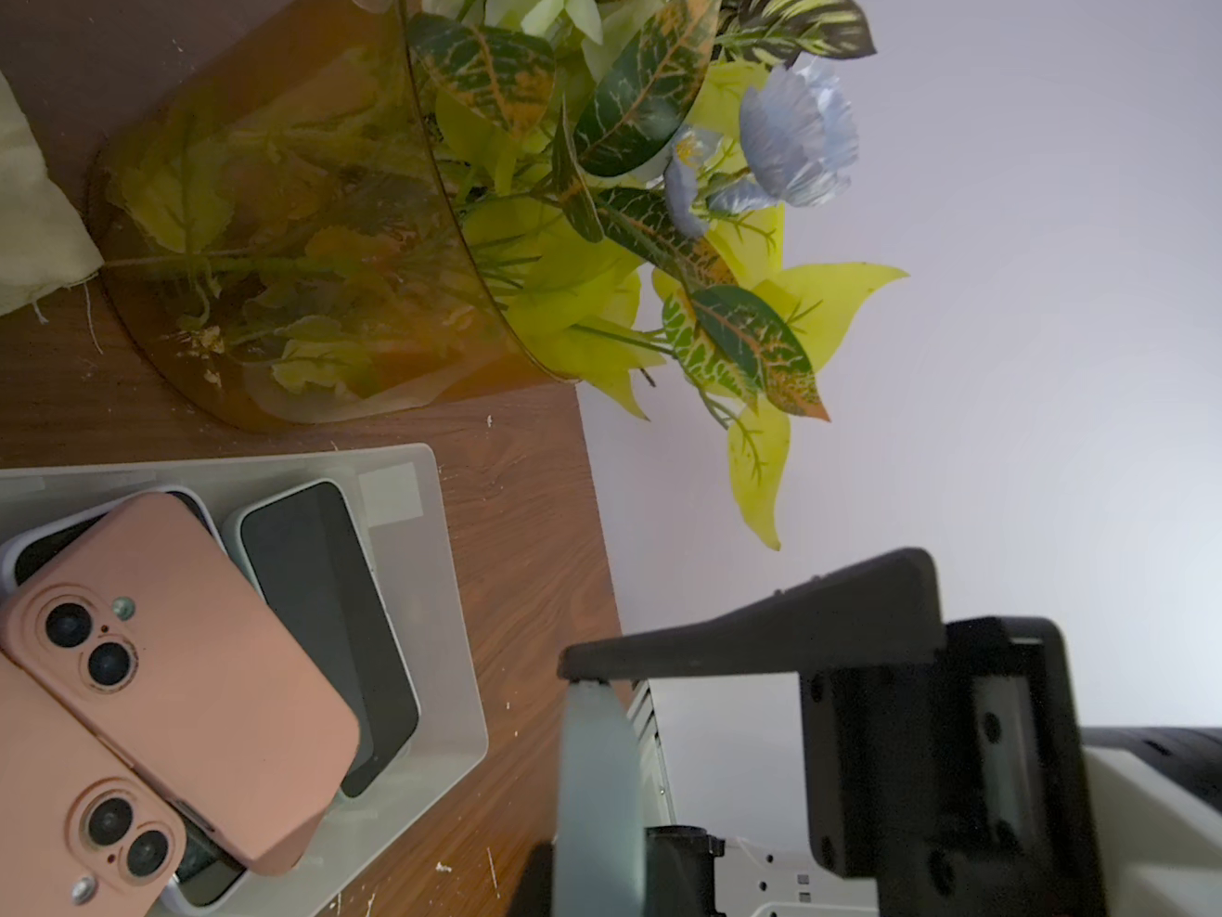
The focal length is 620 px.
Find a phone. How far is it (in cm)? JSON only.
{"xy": [142, 630], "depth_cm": 22.5}
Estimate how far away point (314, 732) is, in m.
0.284
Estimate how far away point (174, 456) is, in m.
0.273
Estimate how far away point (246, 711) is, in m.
0.256
